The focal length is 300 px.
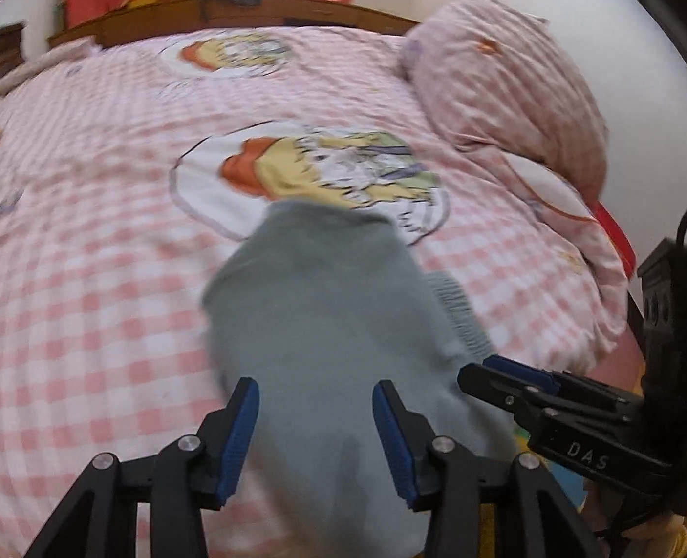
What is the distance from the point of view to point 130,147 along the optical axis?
0.309m

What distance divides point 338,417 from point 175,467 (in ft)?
0.318

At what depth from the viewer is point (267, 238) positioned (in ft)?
0.564

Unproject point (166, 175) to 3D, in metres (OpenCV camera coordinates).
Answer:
(-0.199, -0.126, 0.287)

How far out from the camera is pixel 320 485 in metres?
0.120

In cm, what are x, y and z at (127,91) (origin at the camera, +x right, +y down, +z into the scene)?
(-45.3, -43.7, 43.6)

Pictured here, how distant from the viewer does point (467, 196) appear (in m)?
0.397

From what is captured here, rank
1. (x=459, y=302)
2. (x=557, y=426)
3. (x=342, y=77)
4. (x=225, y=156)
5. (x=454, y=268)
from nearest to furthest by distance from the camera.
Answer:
(x=557, y=426), (x=459, y=302), (x=454, y=268), (x=225, y=156), (x=342, y=77)

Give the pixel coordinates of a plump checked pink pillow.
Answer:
[507, 84]

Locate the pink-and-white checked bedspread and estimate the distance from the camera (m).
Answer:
(82,294), 0.175 m

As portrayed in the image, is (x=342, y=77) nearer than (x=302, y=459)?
No

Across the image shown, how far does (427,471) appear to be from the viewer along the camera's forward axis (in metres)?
0.068

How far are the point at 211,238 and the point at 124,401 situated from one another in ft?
0.494

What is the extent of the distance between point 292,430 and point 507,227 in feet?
1.240

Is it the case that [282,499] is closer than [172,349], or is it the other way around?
[282,499]

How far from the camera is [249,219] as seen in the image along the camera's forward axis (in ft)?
0.864

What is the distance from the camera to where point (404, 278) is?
0.192 metres

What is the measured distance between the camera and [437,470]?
0.068 m

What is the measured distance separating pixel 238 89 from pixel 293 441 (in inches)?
24.41
